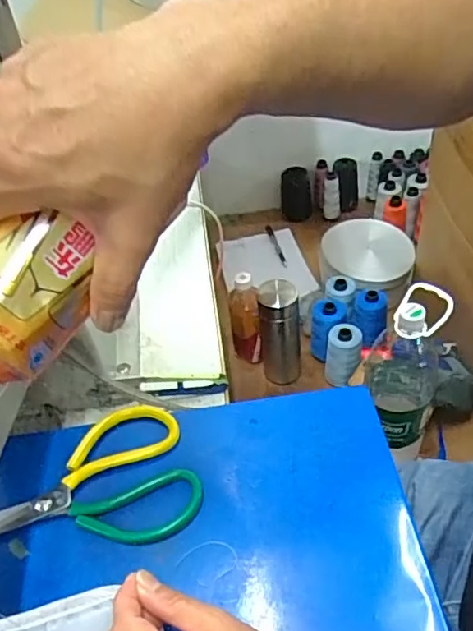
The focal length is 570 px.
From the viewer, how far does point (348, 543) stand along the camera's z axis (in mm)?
426

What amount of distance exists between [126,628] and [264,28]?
12.57 inches

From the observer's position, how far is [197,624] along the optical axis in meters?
0.329

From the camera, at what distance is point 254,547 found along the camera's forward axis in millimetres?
425

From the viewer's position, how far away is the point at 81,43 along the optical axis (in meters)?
0.276

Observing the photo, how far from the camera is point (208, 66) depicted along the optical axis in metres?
0.261

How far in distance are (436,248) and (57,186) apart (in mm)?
837

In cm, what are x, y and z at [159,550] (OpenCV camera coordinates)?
(-6.1, 18.6, 42.8)

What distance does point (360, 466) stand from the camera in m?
0.473

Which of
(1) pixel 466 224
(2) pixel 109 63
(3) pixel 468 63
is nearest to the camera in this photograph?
(2) pixel 109 63

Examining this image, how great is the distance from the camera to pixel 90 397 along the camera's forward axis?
0.545 metres

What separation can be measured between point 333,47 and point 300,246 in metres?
1.129

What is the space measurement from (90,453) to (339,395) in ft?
0.746

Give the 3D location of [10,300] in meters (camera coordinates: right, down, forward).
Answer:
(-0.104, -0.004, 0.281)

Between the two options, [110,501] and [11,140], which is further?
[110,501]

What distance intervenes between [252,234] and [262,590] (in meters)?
1.160

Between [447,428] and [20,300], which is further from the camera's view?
[447,428]

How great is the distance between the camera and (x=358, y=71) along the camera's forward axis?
29.8 cm

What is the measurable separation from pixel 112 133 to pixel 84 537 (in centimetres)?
31.3

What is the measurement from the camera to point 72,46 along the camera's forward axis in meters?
0.276

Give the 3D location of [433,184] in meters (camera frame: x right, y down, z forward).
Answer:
(0.314, -0.199, 0.936)

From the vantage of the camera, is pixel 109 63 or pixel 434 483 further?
pixel 434 483

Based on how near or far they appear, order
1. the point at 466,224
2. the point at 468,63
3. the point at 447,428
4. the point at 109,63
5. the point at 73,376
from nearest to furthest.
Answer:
the point at 109,63
the point at 468,63
the point at 73,376
the point at 466,224
the point at 447,428
